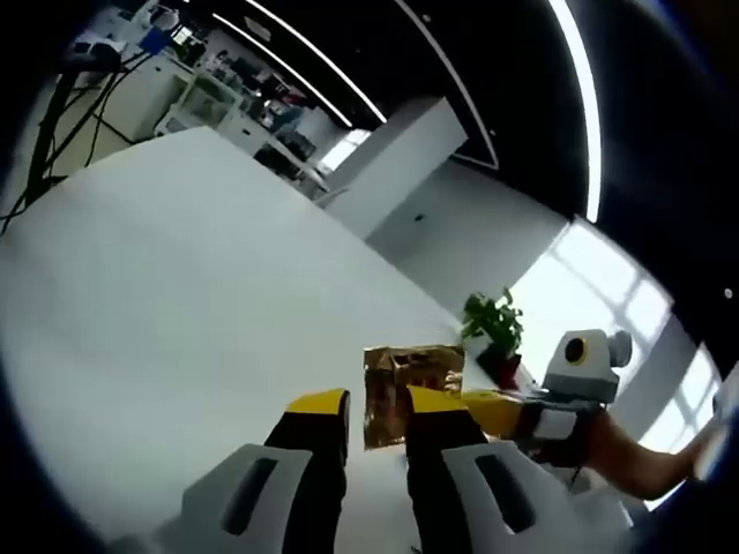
- the white table at (173, 300) ↔ the point at (328, 312) distance: 22.5 centimeters.
- distance from the point at (293, 304) to the green plant at (494, 329): 96.3 centimeters.
- spatial distance the point at (330, 404) to the point at (310, 117): 630.9 centimeters.
- the point at (295, 118) ↔ the point at (245, 360) distance: 428.1 centimeters.
